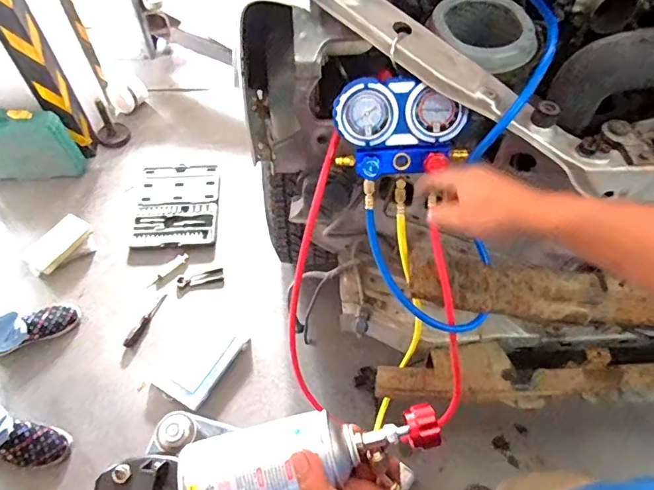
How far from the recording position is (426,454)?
1280 mm

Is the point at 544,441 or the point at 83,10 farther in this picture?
the point at 83,10

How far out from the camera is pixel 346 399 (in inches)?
54.74

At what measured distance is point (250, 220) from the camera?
1696 millimetres

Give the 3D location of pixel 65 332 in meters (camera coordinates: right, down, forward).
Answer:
(-0.826, 0.278, 1.483)

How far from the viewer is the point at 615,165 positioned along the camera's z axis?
22.28 inches

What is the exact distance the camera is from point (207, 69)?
7.688 ft

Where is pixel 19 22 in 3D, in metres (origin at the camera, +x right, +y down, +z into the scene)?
(-0.965, -0.700, 1.472)

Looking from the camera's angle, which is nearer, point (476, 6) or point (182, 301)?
point (476, 6)

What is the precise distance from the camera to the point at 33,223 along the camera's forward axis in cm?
175.0

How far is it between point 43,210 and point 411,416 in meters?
1.838

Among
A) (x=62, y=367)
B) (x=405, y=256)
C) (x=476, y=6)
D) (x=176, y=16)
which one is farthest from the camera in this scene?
(x=176, y=16)

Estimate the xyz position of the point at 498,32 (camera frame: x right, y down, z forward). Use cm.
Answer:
(28.2, -35.1, 77.2)

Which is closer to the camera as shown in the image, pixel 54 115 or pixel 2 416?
pixel 2 416

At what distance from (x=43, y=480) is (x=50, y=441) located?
0.313ft

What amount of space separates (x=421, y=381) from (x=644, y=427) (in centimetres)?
94.1

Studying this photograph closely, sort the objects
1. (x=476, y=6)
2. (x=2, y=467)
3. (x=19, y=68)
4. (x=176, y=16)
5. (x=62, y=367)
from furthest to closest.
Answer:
(x=176, y=16)
(x=19, y=68)
(x=62, y=367)
(x=2, y=467)
(x=476, y=6)

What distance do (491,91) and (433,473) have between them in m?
1.064

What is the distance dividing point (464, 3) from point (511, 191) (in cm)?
48.9

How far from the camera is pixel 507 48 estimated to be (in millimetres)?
689

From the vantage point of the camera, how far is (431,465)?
49.94 inches

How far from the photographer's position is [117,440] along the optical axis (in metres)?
1.393

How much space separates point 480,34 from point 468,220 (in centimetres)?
47.5
